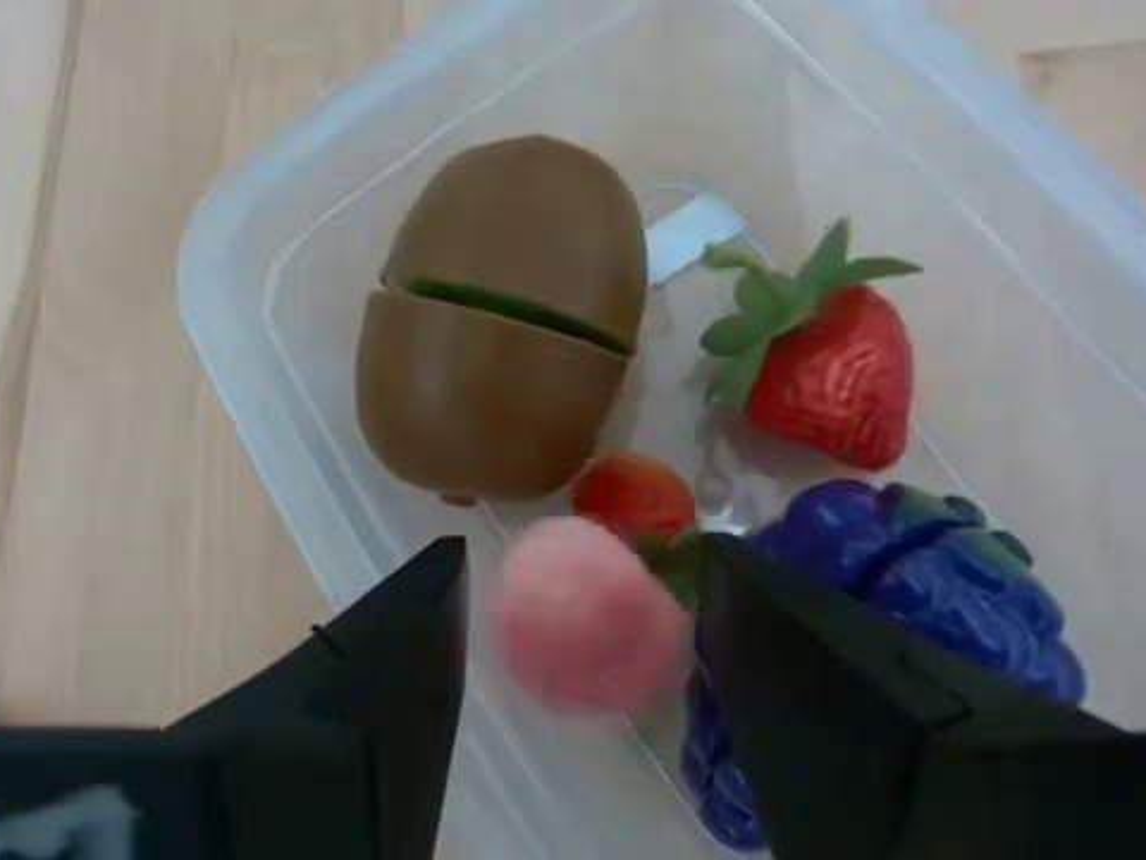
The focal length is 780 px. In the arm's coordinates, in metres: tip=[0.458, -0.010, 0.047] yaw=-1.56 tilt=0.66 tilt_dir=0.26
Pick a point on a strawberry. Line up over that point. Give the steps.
Strawberry: at (827, 371)
Where the gripper would land: (584, 570)
Gap right in the picture ≈ 0.040 m
Gap up in the picture ≈ 0.035 m
Picture right, in the arm's axes = (cos(yaw), sin(yaw)) = (cos(-1.56), sin(-1.56)) = (0.011, -1.000)
Picture up, in the arm's axes = (-sin(yaw), cos(yaw)) = (1.000, 0.011)
Move = gap right × picture right + gap up × picture up = 0.040 × (0.011, -1.000) + 0.035 × (1.000, 0.011) = (0.035, -0.040) m
Target = tip + move = (0.458, -0.010) + (0.035, -0.040) = (0.493, -0.050) m
Distance to move = √(0.035² + (-0.040)²) = 0.053 m
Lined up before the move (within 0.02 m)? 0.053 ≥ 0.02, so no
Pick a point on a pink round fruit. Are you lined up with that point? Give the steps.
Pink round fruit: at (590, 615)
Where the gripper would land: (584, 570)
Gap right in the picture ≈ 0.001 m
Gap up in the picture ≈ -0.006 m
Picture right, in the arm's axes = (cos(yaw), sin(yaw)) = (cos(-1.56), sin(-1.56)) = (0.011, -1.000)
Picture up, in the arm's axes = (-sin(yaw), cos(yaw)) = (1.000, 0.011)
Move = gap right × picture right + gap up × picture up = 0.001 × (0.011, -1.000) + (-0.006) × (1.000, 0.011) = (-0.006, -0.001) m
Target = tip + move = (0.458, -0.010) + (-0.006, -0.001) = (0.452, -0.011) m
Distance to move = √((-0.006)² + (-0.001)²) = 0.006 m
Lined up (within 0.02 m)? 0.006 < 0.02, so yes
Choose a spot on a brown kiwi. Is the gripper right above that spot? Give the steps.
Brown kiwi: at (502, 311)
Where the gripper would land: (584, 570)
Gap right in the picture ≈ -0.013 m
Gap up in the picture ≈ 0.041 m
Picture right, in the arm's axes = (cos(yaw), sin(yaw)) = (cos(-1.56), sin(-1.56)) = (0.011, -1.000)
Picture up, in the arm's axes = (-sin(yaw), cos(yaw)) = (1.000, 0.011)
Move = gap right × picture right + gap up × picture up = -0.013 × (0.011, -1.000) + 0.041 × (1.000, 0.011) = (0.041, 0.013) m
Target = tip + move = (0.458, -0.010) + (0.041, 0.013) = (0.499, 0.003) m
Distance to move = √(0.041² + 0.013²) = 0.043 m
Lined up (within 0.02 m)? 0.043 ≥ 0.02, so no
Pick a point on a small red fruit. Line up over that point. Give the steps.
Small red fruit: at (636, 498)
Where the gripper would land: (584, 570)
Gap right in the picture ≈ 0.007 m
Gap up in the picture ≈ 0.015 m
Picture right, in the arm's axes = (cos(yaw), sin(yaw)) = (cos(-1.56), sin(-1.56)) = (0.011, -1.000)
Picture up, in the arm's axes = (-sin(yaw), cos(yaw)) = (1.000, 0.011)
Move = gap right × picture right + gap up × picture up = 0.007 × (0.011, -1.000) + 0.015 × (1.000, 0.011) = (0.015, -0.007) m
Target = tip + move = (0.458, -0.010) + (0.015, -0.007) = (0.473, -0.017) m
Distance to move = √(0.015² + (-0.007)²) = 0.017 m
Lined up before the move (within 0.02 m)? 0.017 < 0.02, so yes
